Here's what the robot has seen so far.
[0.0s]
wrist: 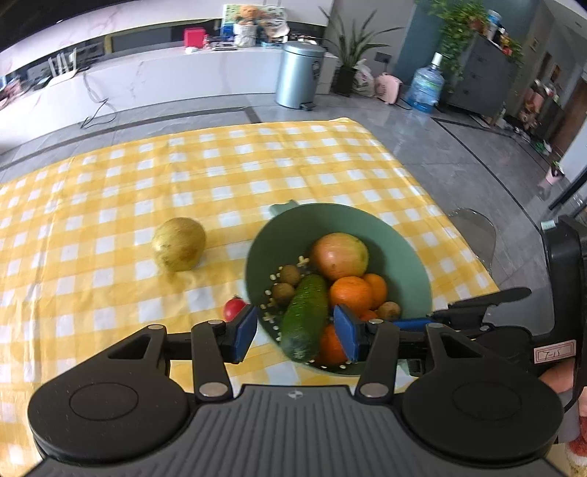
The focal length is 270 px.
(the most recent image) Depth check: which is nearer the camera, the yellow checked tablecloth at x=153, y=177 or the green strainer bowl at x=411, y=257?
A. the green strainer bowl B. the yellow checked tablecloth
A
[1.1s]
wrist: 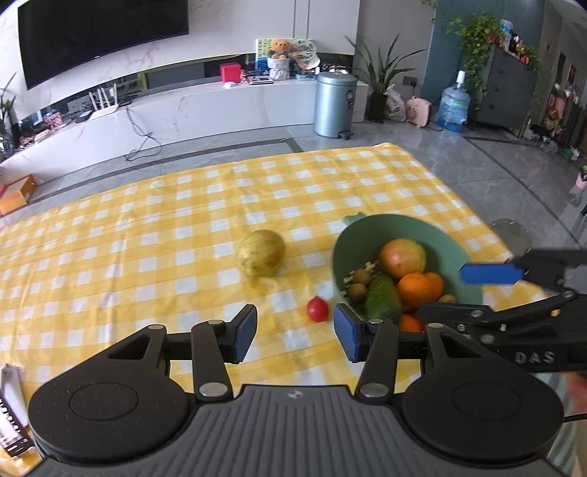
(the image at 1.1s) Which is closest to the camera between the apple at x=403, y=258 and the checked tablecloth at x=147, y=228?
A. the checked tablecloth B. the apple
B
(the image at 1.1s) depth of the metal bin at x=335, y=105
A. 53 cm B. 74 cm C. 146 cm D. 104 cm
C
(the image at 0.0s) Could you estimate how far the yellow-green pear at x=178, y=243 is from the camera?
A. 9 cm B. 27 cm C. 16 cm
B
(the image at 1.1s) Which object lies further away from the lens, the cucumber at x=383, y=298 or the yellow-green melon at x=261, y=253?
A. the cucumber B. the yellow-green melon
B
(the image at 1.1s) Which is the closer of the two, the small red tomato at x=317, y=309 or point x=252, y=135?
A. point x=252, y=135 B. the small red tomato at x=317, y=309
B
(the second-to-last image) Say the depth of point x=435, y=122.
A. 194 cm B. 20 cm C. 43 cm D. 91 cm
A
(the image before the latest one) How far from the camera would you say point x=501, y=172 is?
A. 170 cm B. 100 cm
A
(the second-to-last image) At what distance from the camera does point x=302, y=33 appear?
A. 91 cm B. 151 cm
B
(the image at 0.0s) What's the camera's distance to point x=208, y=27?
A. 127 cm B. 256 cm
A
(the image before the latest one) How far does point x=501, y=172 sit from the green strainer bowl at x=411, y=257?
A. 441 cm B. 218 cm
B
